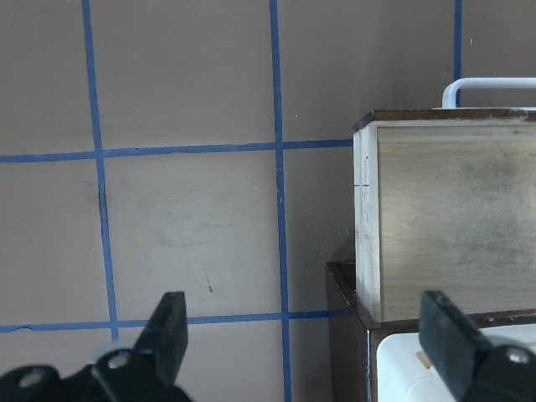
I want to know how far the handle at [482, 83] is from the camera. 14.7 inches
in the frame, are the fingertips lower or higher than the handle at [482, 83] lower
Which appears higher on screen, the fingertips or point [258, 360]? the fingertips
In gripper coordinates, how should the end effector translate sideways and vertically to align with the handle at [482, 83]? right by 7.2 inches, up by 4.1 inches
